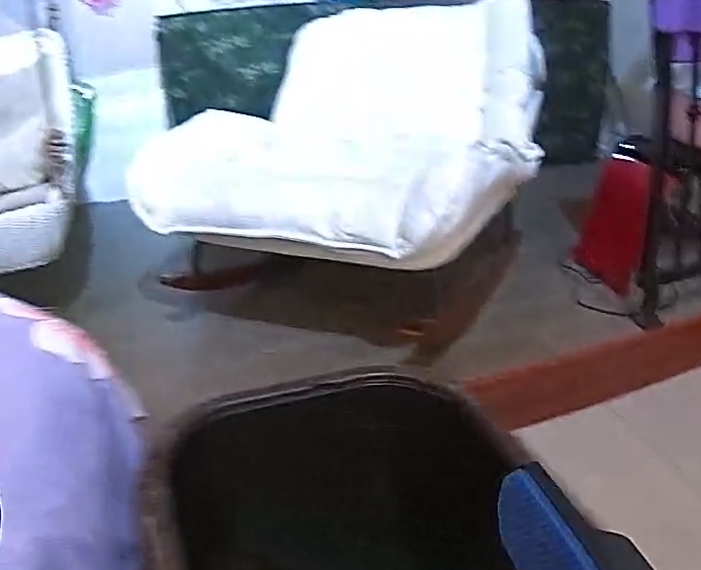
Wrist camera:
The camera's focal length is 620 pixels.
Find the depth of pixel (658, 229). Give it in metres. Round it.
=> 1.2
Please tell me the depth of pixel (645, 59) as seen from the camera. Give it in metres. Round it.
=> 2.3
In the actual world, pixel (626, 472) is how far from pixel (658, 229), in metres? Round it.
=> 0.5
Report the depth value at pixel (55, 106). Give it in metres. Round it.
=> 1.4
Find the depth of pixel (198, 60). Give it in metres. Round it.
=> 2.1
